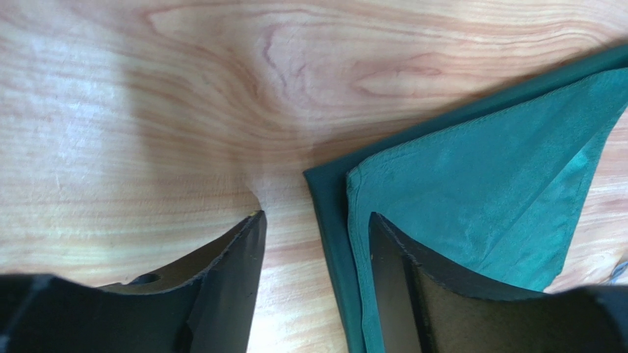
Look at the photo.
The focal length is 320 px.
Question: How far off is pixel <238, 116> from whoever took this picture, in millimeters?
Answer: 129 millimeters

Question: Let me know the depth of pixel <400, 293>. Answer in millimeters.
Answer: 92 millimeters

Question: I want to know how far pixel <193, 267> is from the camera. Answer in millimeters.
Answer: 81 millimeters

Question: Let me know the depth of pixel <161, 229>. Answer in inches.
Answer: 5.4 inches

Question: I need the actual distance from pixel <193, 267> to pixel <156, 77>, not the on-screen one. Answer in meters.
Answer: 0.070 meters

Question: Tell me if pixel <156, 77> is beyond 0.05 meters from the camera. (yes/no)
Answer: yes

